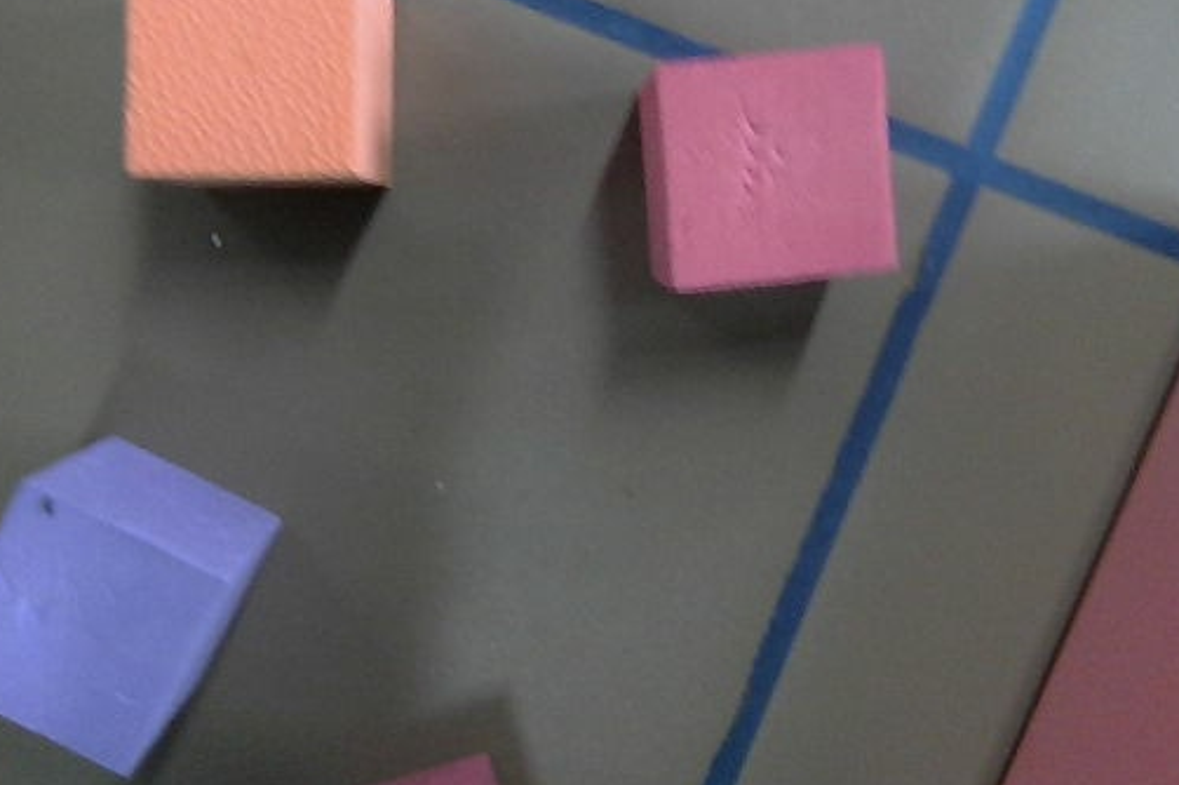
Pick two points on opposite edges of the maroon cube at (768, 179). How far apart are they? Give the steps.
Actual size ≈ 6.1 cm
Edges: (759, 54), (777, 284)
Size in the image = √((777 − 759)² + (284 − 54)²) = 231 px
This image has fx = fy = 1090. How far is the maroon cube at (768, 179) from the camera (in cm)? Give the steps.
Depth = focal length × actual size / size in the image = 1090 × 6.1 / 231 = 28.8 cm
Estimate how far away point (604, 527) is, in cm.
34.6
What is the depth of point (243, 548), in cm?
31.0
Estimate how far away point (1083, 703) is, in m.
0.324
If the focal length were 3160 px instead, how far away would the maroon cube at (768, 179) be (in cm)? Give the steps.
Depth = focal length × actual size / size in the image = 3160 × 6.1 / 231 = 83.4 cm
